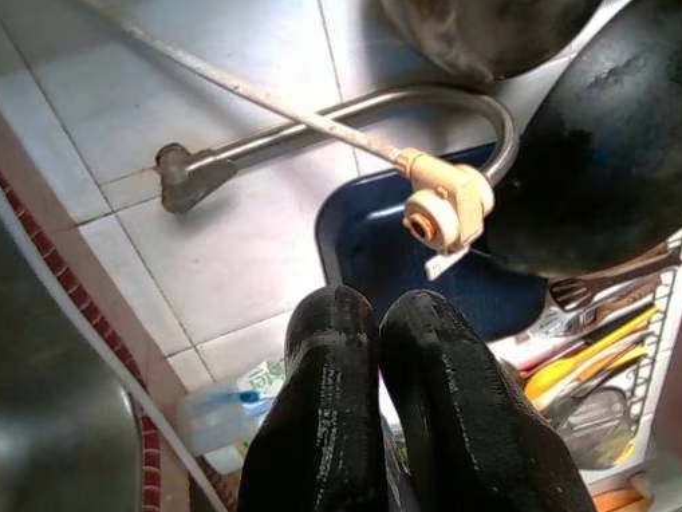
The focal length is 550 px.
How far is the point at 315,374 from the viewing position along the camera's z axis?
0.224 ft

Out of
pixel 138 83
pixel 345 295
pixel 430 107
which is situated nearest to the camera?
pixel 345 295

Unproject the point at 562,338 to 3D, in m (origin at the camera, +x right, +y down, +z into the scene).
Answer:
(0.316, 0.119, 0.762)

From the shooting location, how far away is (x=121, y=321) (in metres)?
0.520

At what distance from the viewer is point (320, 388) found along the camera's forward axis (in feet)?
0.216

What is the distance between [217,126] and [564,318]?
0.528 m

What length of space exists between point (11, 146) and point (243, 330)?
1.000 ft

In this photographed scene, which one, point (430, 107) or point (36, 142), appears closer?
point (36, 142)

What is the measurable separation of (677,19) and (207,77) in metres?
0.348

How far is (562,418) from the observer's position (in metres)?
0.885

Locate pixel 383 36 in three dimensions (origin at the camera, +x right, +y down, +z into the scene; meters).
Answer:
(0.037, -0.192, 0.476)

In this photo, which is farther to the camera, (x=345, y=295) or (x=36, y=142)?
(x=36, y=142)

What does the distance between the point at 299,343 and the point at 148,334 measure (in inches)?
21.52

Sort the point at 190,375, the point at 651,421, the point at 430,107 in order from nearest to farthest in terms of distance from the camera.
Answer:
the point at 430,107 → the point at 190,375 → the point at 651,421

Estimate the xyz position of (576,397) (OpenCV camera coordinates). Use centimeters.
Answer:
(38.4, 23.1, 86.2)

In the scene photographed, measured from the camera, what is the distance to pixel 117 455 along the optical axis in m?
0.470

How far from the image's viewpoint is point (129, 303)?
0.552 meters

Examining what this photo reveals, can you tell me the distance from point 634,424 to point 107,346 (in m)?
0.974

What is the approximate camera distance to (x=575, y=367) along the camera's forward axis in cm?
80.0

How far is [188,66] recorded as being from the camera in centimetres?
41.7

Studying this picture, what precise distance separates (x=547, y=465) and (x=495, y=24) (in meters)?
0.392

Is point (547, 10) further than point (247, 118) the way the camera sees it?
No

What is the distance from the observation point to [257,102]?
413 mm
